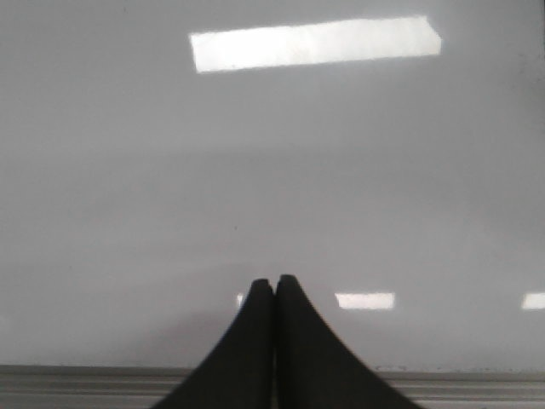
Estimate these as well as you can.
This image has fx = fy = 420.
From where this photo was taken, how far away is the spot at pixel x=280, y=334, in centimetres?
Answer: 9.1 cm
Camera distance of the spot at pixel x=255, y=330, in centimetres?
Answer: 8.5 cm
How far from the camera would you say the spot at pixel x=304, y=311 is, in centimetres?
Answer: 9.2 cm
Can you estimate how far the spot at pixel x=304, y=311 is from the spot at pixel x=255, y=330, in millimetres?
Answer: 13 mm
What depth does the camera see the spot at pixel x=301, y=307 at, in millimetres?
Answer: 94 mm
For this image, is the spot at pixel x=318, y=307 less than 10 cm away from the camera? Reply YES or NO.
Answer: NO
